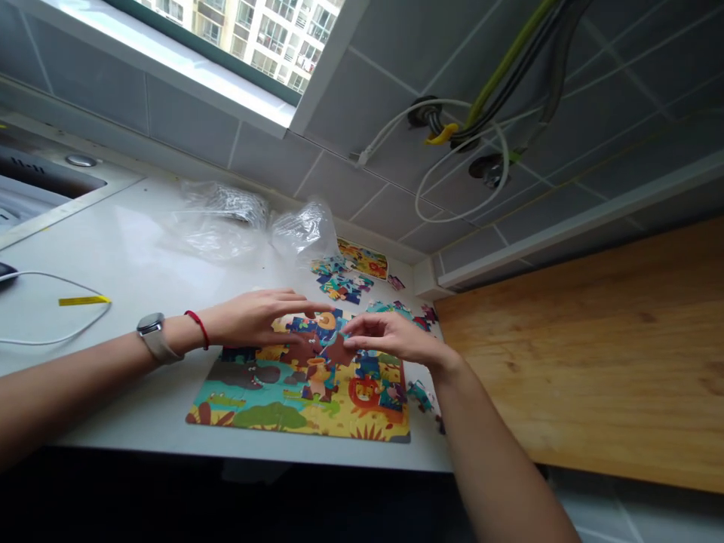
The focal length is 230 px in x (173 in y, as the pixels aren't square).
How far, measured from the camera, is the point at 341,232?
59.6 cm

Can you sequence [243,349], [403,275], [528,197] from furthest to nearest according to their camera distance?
[403,275]
[528,197]
[243,349]

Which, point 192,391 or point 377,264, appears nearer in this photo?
point 192,391

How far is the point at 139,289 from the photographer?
0.907ft

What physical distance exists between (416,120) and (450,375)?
19.01 inches

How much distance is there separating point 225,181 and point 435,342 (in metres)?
0.531

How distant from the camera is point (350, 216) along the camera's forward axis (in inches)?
21.93

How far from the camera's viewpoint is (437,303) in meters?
0.628

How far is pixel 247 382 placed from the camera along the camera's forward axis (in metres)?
0.292

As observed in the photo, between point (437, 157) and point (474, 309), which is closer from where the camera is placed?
point (437, 157)

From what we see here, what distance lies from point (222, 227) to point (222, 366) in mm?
314

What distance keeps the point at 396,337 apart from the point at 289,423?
195 millimetres

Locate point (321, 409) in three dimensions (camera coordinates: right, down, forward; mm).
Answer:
(-57, 248, 324)

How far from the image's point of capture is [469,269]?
0.557 m

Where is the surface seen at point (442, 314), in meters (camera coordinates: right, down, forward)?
(0.190, 0.137, 0.608)

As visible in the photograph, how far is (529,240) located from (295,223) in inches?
17.00

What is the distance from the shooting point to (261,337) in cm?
27.3

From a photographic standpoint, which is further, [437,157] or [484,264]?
[484,264]

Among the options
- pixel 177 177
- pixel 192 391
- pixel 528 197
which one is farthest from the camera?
pixel 528 197

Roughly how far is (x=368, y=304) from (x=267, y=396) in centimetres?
27.7

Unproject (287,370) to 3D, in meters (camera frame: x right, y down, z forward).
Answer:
(-0.107, 0.186, 0.329)

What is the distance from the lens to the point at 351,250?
587mm

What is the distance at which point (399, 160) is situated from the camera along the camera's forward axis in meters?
0.425
